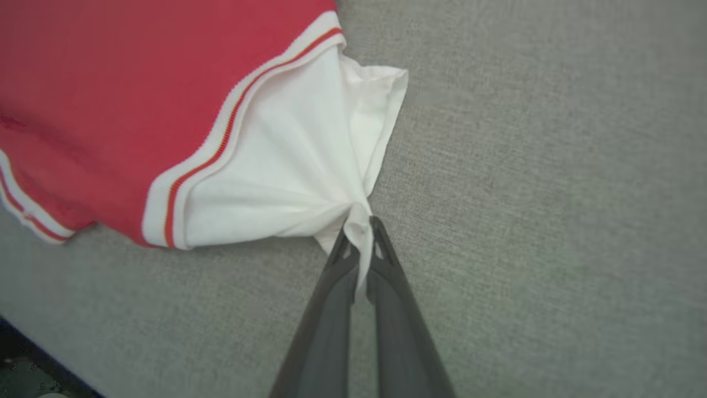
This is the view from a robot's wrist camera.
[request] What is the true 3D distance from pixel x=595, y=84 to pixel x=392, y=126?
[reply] 10.7 centimetres
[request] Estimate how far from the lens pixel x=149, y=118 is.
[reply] 13.5 centimetres
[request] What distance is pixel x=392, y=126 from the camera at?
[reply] 13.9 centimetres
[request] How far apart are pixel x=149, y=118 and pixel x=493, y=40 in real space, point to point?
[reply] 18.6 centimetres
